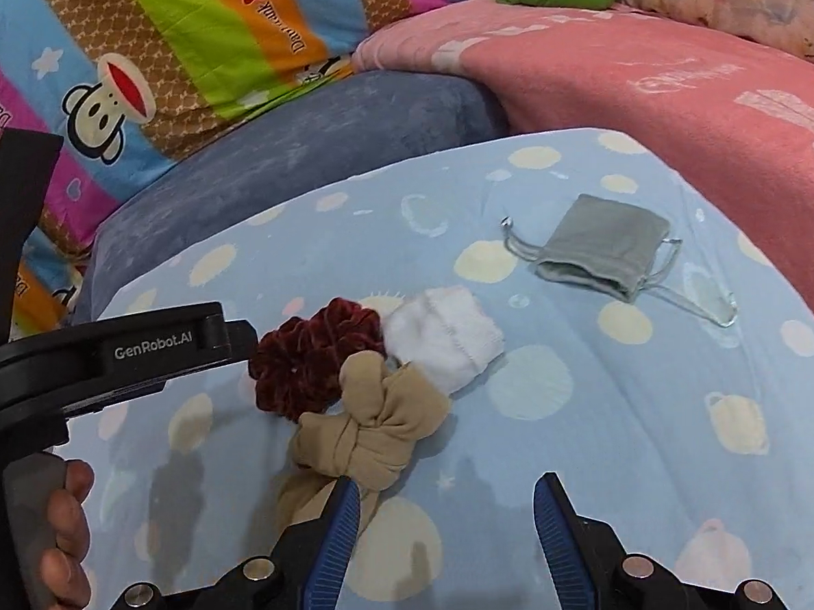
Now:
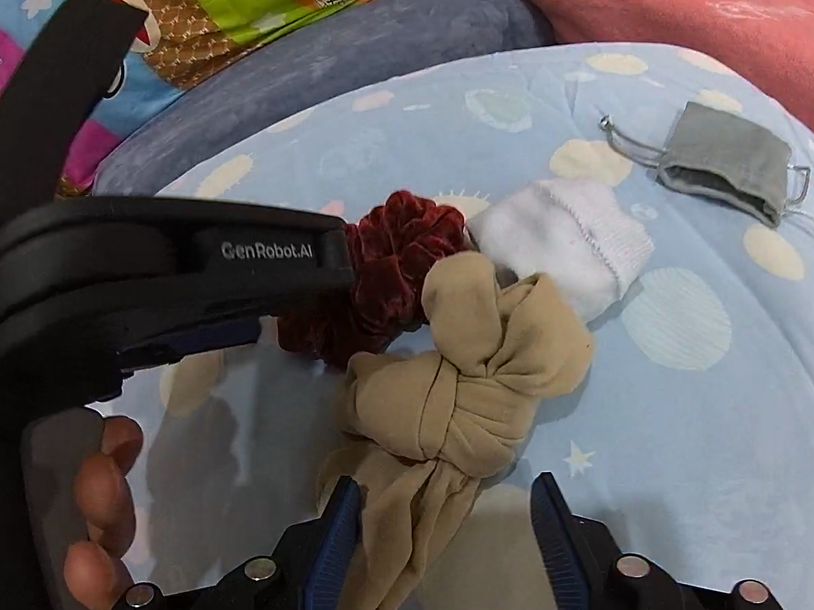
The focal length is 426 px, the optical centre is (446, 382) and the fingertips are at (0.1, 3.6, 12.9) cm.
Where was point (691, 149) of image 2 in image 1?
[563, 244]
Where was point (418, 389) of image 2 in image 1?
[333, 434]
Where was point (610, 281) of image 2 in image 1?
[467, 362]
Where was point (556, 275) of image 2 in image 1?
[425, 361]
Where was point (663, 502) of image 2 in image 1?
[503, 512]
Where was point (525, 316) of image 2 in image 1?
[396, 390]
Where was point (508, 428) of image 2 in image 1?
[388, 458]
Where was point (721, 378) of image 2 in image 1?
[557, 424]
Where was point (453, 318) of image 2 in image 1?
[354, 391]
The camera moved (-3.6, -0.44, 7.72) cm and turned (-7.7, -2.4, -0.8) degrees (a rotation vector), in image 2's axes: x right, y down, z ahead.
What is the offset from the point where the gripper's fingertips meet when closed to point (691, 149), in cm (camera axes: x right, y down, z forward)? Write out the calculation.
Match in image 1: (563, 244)
Lens distortion: too large to triangulate
Depth ≈ 17.1 cm
Right of the camera ≈ 12.8 cm
Down from the camera ≈ -12.2 cm
From the fingertips = (right, down, depth) − fingertips = (12.8, -12.2, 17.1) − (0.1, 3.6, 12.9) = (12.7, -15.8, 4.2) cm
Between the fingers? no
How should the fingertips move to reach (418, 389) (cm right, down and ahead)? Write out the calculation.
Match in image 1: (333, 434)
Lens distortion: too large to triangulate
Depth ≈ 11.5 cm
Right of the camera = (x − centre x) × depth / focal length = (418 − 446) × 11.5 / 426 = -0.8 cm
Down from the camera = (y − centre y) × depth / focal length = (389 − 382) × 11.5 / 426 = 0.2 cm
From the fingertips = (right, down, depth) − fingertips = (-0.8, 0.2, 11.5) − (0.1, 3.6, 12.9) = (-0.9, -3.4, -1.4) cm
Between the fingers? no
